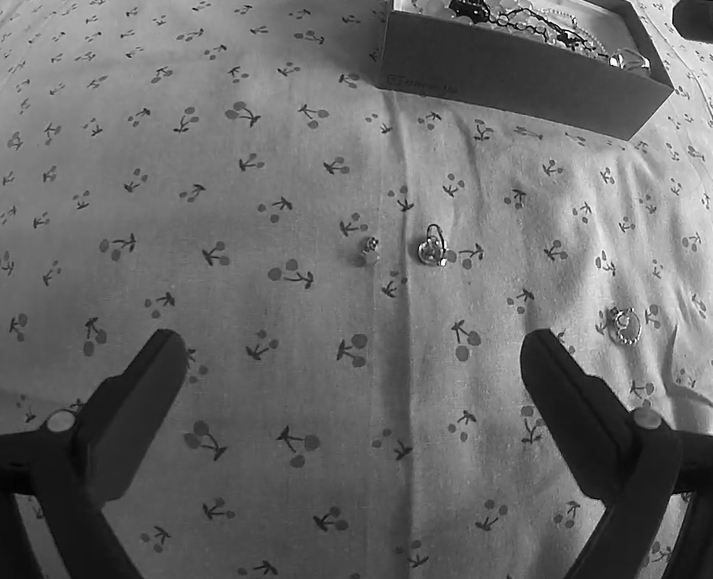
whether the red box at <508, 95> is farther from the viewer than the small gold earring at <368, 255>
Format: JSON {"result": true}
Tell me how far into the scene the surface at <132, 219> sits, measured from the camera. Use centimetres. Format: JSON {"result_cm": 16.4}
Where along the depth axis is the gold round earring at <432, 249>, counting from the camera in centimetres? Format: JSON {"result_cm": 17.4}
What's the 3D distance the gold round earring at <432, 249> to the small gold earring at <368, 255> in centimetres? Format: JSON {"result_cm": 2.8}
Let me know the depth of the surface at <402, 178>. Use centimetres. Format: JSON {"result_cm": 18.3}
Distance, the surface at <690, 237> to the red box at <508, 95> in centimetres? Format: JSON {"result_cm": 14.4}
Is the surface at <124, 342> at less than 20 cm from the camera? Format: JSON {"result": true}
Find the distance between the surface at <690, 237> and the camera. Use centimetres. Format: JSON {"result_cm": 18.6}
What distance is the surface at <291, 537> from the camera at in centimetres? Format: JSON {"result_cm": 12.8}
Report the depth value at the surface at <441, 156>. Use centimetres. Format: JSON {"result_cm": 19.3}
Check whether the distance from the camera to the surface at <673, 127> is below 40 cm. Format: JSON {"result": true}
